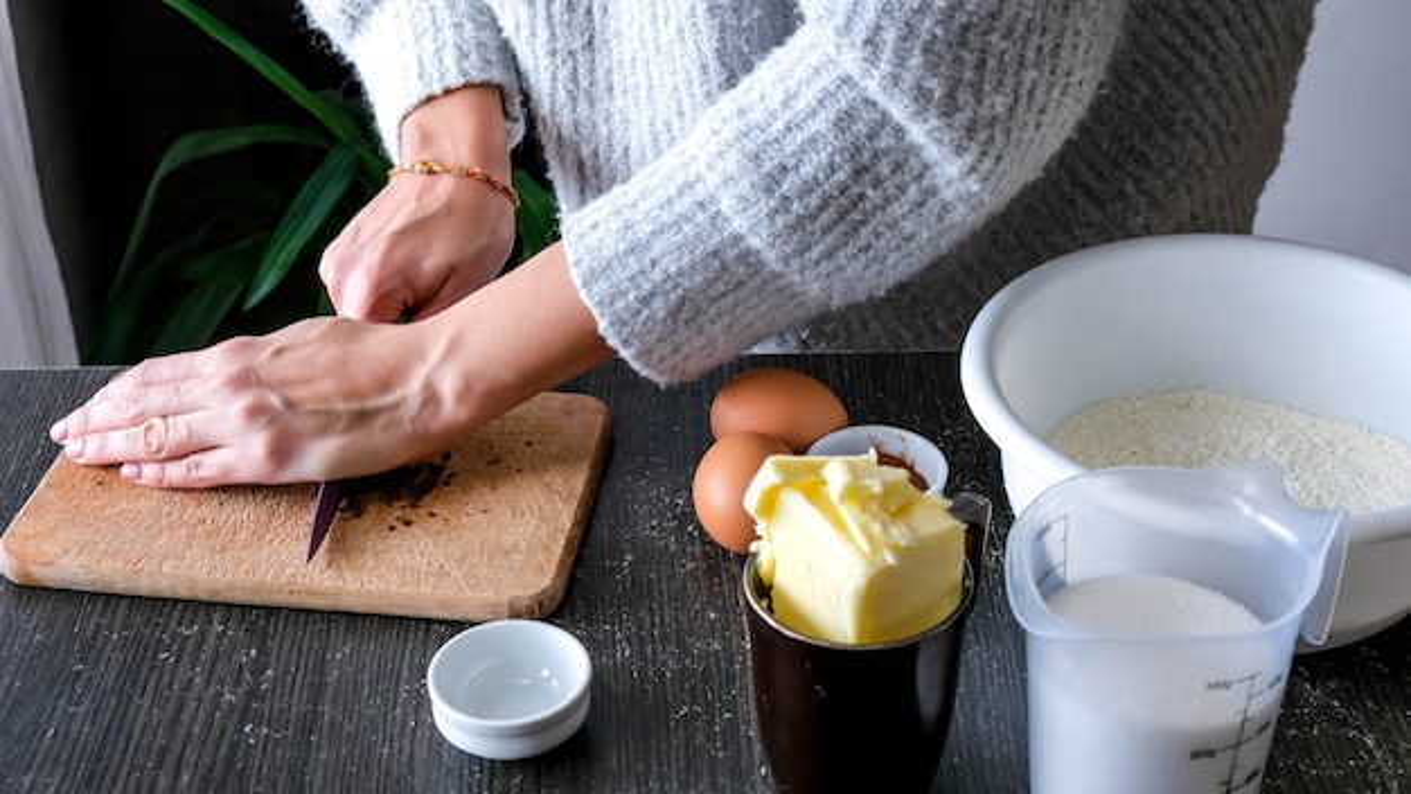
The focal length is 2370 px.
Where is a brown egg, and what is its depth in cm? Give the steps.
Pixel: (778, 407)
Opposite edges: (711, 402), (846, 411)
Span in the image = sqrt((846 - 711)**2 + (411 - 402)**2) = 135 px
Physical span ~ 5.8 cm
Depth = focal length * physical span / span in the image = 2370 * 5.8 / 135 = 101.8 cm
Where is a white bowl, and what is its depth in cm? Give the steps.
Pixel: (510, 689)
Opposite edges: (431, 700), (591, 675)
Span in the image = sqrt((591 - 431)**2 + (700 - 675)**2) = 162 px
Physical span ~ 6.3 cm
Depth = focal length * physical span / span in the image = 2370 * 6.3 / 162 = 92.2 cm
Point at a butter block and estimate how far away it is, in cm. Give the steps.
Pixel: (855, 549)
Opposite edges: (747, 490), (959, 603)
Span in the image = sqrt((959 - 747)**2 + (603 - 490)**2) = 240 px
Physical span ~ 8.3 cm
Depth = focal length * physical span / span in the image = 2370 * 8.3 / 240 = 82.0 cm
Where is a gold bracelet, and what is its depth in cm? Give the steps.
Pixel: (456, 172)
Opposite edges: (391, 170), (517, 192)
Span in the image = sqrt((517 - 391)**2 + (192 - 170)**2) = 128 px
Physical span ~ 6.2 cm
Depth = focal length * physical span / span in the image = 2370 * 6.2 / 128 = 114.8 cm
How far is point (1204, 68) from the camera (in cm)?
107.0
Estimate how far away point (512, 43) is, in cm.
115.8
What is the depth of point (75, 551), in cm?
100.1
